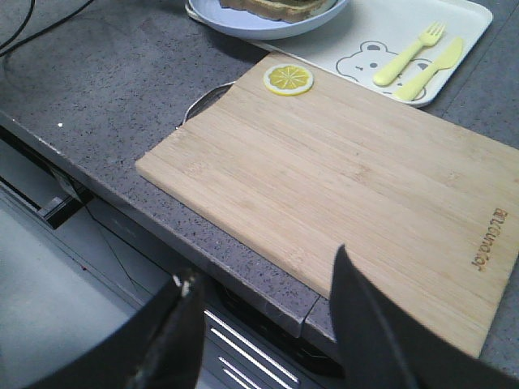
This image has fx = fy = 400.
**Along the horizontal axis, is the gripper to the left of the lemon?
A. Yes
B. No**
A. Yes

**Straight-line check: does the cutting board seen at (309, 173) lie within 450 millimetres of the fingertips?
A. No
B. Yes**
B. Yes

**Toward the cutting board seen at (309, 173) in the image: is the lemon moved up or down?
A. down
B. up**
A. down

